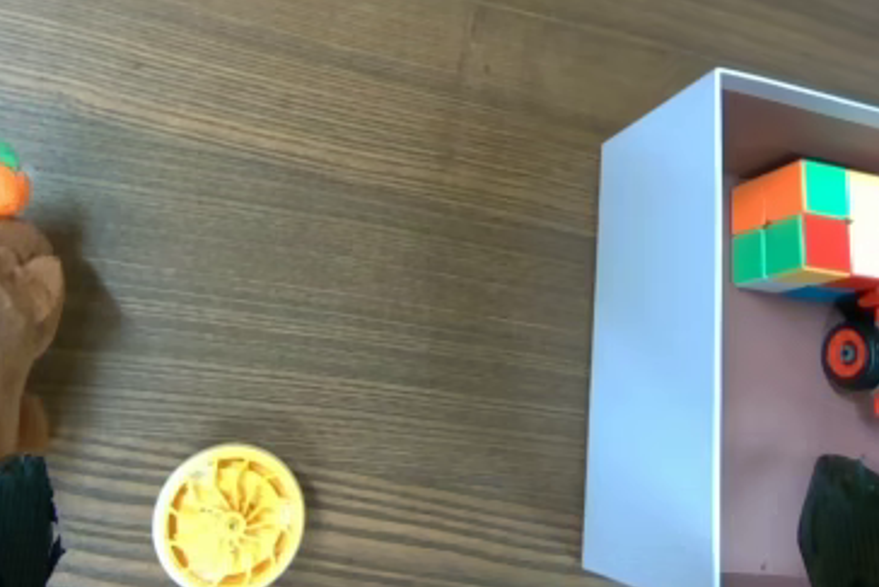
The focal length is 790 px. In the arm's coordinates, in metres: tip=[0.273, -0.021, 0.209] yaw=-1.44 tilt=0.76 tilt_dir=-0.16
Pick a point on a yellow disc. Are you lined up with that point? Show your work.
Yellow disc: at (228, 518)
Spot straight below the gripper: (274, 450)
Offset right in the picture ~ -0.017 m
Offset up in the picture ~ -0.022 m
Picture right, in the arm's axes = (cos(yaw), sin(yaw)) = (cos(-1.44), sin(-1.44)) = (0.130, -0.991)
Picture up, in the arm's axes = (-sin(yaw), cos(yaw)) = (0.991, 0.130)
Move = offset right * picture right + offset up * picture up = -0.017 * (0.130, -0.991) + (-0.022) * (0.991, 0.130) = (-0.024, 0.014) m
Goal = tip + move = (0.273, -0.021) + (-0.024, 0.014) = (0.249, -0.007) m
Length of the move = sqrt((-0.024)**2 + 0.014**2) = 0.028 m
Lined up (within 0.02 m)? 0.028 >= 0.02, so no
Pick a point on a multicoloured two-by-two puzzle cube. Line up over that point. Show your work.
Multicoloured two-by-two puzzle cube: at (812, 230)
Spot straight below the gripper: (274, 450)
Offset right in the picture ~ 0.217 m
Offset up in the picture ~ 0.092 m
Picture right, in the arm's axes = (cos(yaw), sin(yaw)) = (cos(-1.44), sin(-1.44)) = (0.130, -0.991)
Picture up, in the arm's axes = (-sin(yaw), cos(yaw)) = (0.991, 0.130)
Move = offset right * picture right + offset up * picture up = 0.217 * (0.130, -0.991) + 0.092 * (0.991, 0.130) = (0.119, -0.203) m
Goal = tip + move = (0.273, -0.021) + (0.119, -0.203) = (0.392, -0.224) m
Length of the move = sqrt(0.119**2 + (-0.203)**2) = 0.235 m
Lined up before moving (within 0.02 m)? 0.235 >= 0.02, so no
